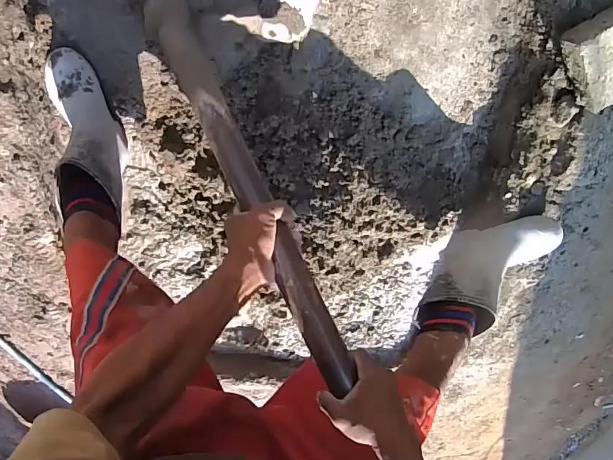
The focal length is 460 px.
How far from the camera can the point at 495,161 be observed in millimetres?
926

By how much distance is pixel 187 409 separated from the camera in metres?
0.51

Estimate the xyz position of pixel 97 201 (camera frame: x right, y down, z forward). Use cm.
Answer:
(-32.0, -4.2, 64.3)

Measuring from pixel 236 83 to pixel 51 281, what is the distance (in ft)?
1.87

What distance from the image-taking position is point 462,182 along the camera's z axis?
1013mm

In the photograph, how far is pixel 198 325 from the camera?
40.0 cm

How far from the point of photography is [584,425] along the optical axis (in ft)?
7.13

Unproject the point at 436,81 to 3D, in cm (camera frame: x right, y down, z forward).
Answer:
(27.4, -30.6, 88.3)

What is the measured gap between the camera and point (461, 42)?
827 mm

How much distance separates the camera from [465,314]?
31.67 inches

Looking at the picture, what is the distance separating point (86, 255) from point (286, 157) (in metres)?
0.41

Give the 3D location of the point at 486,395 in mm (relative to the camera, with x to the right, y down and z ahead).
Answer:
(760, 693, 1713)

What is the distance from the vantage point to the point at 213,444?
51.0 cm

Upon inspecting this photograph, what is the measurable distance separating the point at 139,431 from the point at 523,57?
2.978 feet

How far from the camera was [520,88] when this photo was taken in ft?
2.71

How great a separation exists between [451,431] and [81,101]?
1.98 meters
